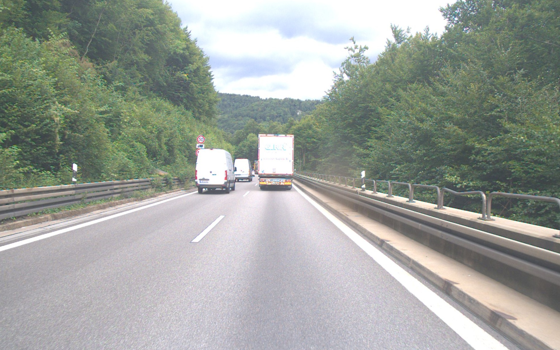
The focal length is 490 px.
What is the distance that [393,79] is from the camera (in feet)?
173

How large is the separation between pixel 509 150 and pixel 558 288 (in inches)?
626

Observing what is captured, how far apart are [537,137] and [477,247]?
479 inches

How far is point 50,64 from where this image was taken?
771 inches

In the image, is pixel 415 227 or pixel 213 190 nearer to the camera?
pixel 415 227

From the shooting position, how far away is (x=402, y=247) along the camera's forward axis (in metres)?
9.11

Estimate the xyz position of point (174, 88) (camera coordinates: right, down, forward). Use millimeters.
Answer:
(-17025, -13300, 78787)

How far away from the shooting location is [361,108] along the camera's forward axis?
58.8 metres

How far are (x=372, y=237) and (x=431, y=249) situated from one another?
7.65 ft

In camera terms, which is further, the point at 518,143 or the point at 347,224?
the point at 518,143

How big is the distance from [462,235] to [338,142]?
171ft

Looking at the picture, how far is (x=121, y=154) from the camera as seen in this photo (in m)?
25.2

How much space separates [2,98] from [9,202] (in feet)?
19.4

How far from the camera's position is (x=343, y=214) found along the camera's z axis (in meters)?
16.2

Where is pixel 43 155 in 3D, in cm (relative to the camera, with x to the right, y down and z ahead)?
(-818, -64, 1696)

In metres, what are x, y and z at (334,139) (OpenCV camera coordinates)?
(7.66, -4.72, 68.32)

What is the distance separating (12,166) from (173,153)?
2415 cm

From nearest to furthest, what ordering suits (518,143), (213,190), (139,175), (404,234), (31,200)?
1. (404,234)
2. (31,200)
3. (518,143)
4. (139,175)
5. (213,190)

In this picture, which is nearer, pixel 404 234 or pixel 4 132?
pixel 404 234

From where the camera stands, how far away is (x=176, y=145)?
3767 cm

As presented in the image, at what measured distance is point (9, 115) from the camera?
15.3 meters

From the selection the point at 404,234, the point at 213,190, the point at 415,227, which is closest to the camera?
the point at 415,227

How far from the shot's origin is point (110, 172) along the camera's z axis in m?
20.8
